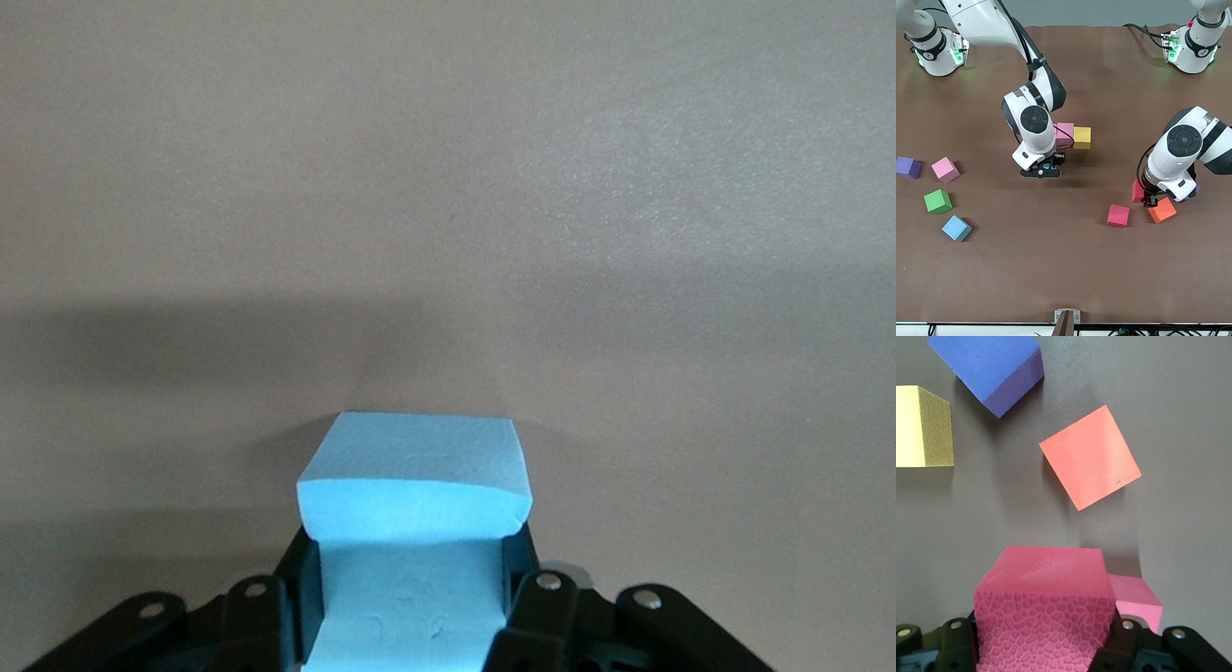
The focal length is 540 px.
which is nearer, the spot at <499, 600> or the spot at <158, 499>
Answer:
spot at <499, 600>
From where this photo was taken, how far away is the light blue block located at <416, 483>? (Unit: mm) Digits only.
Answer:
131
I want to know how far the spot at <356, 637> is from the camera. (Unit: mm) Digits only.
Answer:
137
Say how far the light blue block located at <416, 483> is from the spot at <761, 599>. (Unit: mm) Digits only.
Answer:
156
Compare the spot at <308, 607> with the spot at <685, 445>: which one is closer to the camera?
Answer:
spot at <308, 607>
